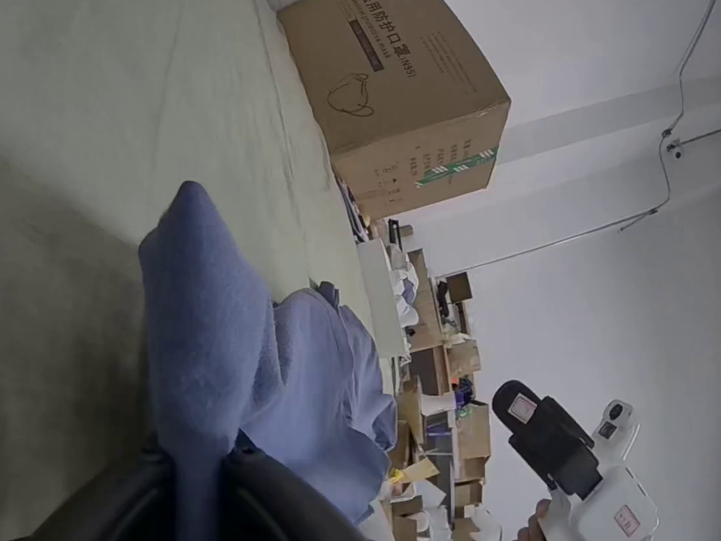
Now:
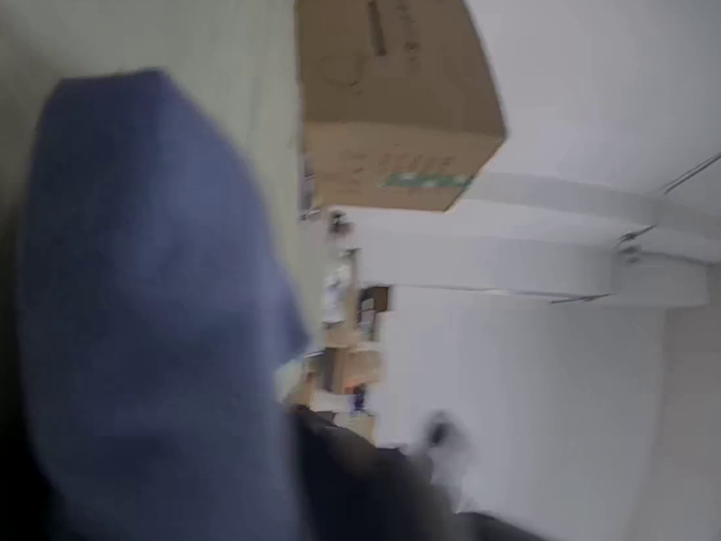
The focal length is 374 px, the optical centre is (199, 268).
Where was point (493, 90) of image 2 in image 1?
[483, 63]
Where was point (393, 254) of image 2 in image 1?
[456, 241]
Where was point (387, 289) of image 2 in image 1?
[465, 275]
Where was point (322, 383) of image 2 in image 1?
[422, 388]
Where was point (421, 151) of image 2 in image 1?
[441, 143]
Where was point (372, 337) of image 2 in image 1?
[462, 327]
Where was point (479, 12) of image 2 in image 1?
out of view
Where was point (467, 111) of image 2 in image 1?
[467, 92]
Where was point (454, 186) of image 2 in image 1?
[484, 161]
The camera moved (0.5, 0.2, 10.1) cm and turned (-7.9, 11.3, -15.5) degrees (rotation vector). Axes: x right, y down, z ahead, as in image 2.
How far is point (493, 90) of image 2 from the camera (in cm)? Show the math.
In image 1: (483, 63)
Lens distortion: too large to triangulate
Depth by eye: about 62.6 cm
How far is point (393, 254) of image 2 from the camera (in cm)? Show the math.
In image 1: (456, 241)
Lens distortion: too large to triangulate
Depth by eye: about 277.4 cm
